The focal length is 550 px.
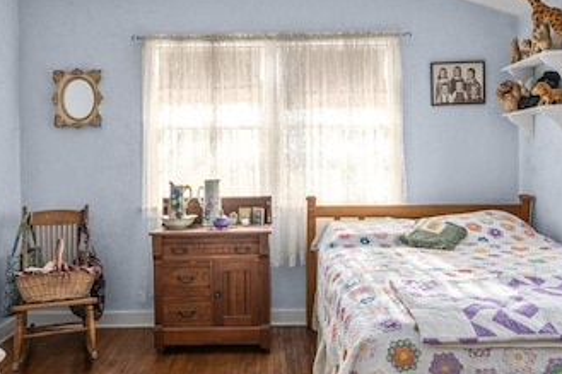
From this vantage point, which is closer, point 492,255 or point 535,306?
point 535,306

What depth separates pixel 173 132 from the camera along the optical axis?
4128mm

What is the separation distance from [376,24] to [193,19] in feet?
4.54

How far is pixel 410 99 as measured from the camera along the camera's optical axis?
164 inches

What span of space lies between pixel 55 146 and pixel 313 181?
6.50 feet

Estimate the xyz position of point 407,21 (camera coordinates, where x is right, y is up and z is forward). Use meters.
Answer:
(0.95, 1.25, 4.14)

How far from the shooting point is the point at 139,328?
424cm

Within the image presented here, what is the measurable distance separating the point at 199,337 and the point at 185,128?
150 centimetres

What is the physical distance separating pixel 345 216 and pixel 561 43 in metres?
1.79

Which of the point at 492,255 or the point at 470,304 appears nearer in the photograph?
the point at 470,304

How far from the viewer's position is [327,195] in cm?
411

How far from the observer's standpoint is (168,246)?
12.0 feet

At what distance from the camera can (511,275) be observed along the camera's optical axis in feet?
8.49

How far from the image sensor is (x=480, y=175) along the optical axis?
4.19 metres

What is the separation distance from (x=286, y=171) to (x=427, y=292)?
2.02 meters

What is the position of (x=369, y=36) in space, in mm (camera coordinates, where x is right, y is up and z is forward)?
(658, 1118, 4077)

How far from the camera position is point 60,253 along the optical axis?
3692 mm

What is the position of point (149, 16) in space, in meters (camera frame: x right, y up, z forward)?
(-1.00, 1.30, 4.17)

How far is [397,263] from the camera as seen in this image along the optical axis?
295cm

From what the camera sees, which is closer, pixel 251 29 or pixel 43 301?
pixel 43 301

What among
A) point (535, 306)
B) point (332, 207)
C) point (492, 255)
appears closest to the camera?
point (535, 306)

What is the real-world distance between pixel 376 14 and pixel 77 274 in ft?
9.22

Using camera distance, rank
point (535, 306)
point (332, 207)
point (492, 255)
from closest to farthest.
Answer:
point (535, 306), point (492, 255), point (332, 207)
